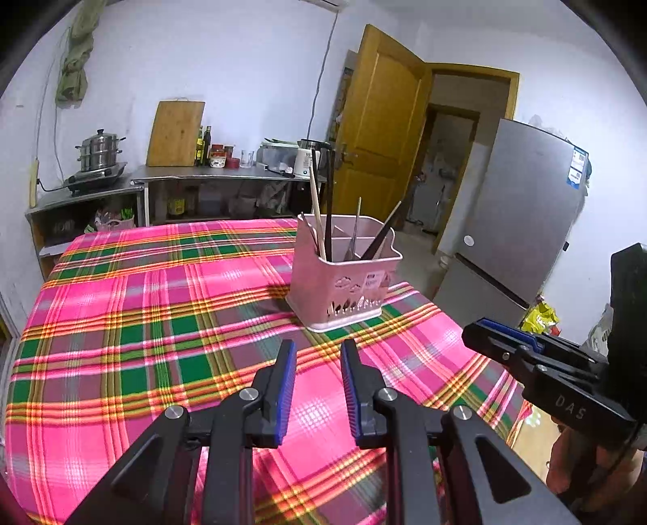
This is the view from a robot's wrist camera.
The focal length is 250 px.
How much depth separates the surface at x=244, y=347 from the surface at x=393, y=75?
Answer:
~98.4 cm
Of the surface at x=445, y=352 and the surface at x=533, y=266, which has the smaller depth?
Answer:
the surface at x=445, y=352
Say whether the surface at x=212, y=99 sits closer to the lens than the surface at x=439, y=182 does. Answer yes or no.
Answer:
yes
Determine the distance from the surface at x=244, y=347 to the surface at x=533, y=266.
Answer:
~115.2 cm
